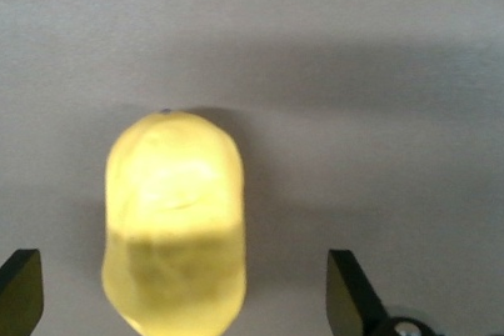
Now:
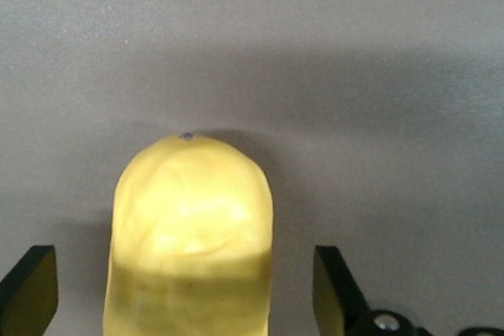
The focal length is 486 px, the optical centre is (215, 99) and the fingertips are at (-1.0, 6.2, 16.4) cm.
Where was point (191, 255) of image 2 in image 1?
[171, 209]
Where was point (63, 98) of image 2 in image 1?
[60, 86]
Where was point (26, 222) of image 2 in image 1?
[30, 200]
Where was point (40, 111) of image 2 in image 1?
[41, 99]
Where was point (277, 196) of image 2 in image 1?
[256, 166]
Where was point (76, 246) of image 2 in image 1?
[77, 218]
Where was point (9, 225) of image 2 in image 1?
[12, 204]
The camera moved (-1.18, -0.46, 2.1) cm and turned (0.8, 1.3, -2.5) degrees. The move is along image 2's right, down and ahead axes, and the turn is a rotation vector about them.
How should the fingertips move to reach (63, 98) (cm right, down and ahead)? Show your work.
Same point in image 1: (60, 86)
Lens distortion: small, but the point shifts too little to triangulate reliably
Estimated depth ~ 16.5 cm
Right of the camera = (x - centre x) * depth / focal length = (63 - 215) * 16.5 / 486 = -5.2 cm
Down from the camera = (y - centre y) * depth / focal length = (98 - 99) * 16.5 / 486 = 0.0 cm
From the fingertips = (right, down, depth) - fingertips = (-5.2, 0.0, 16.5) - (-1.0, 6.2, 16.4) = (-4.2, -6.2, 0.1) cm
Between the fingers? no
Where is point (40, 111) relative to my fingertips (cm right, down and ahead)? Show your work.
Same point in image 1: (41, 99)
Lens distortion: small
Without the rotation = (41, 99) rotated by (-0.8, -1.3, 2.5) degrees = (28, 98)
Parallax in y = 98 - 111 = -13 px
Pixels from centre = 98 - 99 = -1 px
Depth = (focal length * move down - pixels from centre * move ahead) / parallax = (486 * (-0.46) - (-1) * 2.1) / (-13) = (-223.56 - (-2.1)) / (-13) = -221.46 / (-13) = 17.0 cm
Right of the camera = (x - centre x) * depth / focal length = (40 - 215) * 17.0 / 486 = -6.1 cm
Down from the camera = (y - centre y) * depth / focal length = (111 - 99) * 17.0 / 486 = 0.4 cm
From the fingertips = (right, down, depth) - fingertips = (-6.1, 0.4, 17.0) - (-1.0, 6.2, 16.4) = (-5.1, -5.8, 0.6) cm
Between the fingers? no
